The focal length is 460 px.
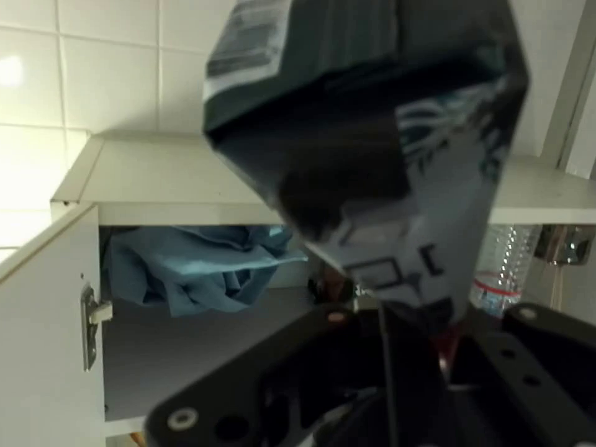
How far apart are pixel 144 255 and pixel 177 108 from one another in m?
0.237

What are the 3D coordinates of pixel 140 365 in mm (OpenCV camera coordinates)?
(-185, 168, 548)

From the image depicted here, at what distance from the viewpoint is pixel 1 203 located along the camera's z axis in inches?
23.25

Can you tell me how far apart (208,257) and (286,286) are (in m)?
0.356

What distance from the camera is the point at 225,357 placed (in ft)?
1.884

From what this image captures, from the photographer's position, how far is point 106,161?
1.547ft

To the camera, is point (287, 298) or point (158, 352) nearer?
point (158, 352)

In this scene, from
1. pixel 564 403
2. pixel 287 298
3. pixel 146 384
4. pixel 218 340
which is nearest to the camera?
pixel 564 403

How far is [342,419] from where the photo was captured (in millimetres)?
90

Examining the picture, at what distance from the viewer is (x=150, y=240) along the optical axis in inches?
17.62

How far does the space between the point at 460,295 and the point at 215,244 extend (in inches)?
13.89

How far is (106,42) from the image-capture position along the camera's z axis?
0.556m

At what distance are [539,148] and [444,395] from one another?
813 mm

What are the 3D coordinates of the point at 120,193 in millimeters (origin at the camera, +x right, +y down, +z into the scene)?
(-144, -24, 379)

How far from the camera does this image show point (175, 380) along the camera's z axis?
0.527 m

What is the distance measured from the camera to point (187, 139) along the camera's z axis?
607 millimetres

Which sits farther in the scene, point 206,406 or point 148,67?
point 148,67
